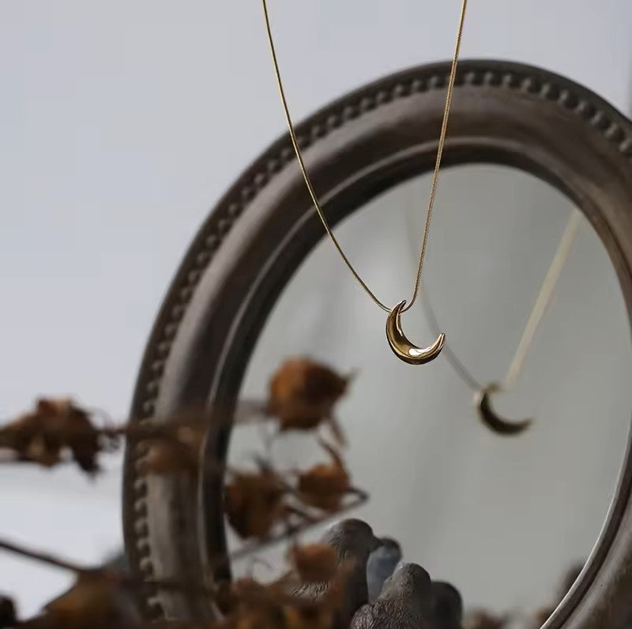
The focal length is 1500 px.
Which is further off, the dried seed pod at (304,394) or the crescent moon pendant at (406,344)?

The crescent moon pendant

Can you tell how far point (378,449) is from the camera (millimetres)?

Around 400 mm

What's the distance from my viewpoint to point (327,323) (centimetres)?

Around 41.9 cm

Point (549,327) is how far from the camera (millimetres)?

Around 376 mm

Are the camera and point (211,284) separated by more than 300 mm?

Yep

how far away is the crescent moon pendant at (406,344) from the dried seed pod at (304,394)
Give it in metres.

Around 0.072 m

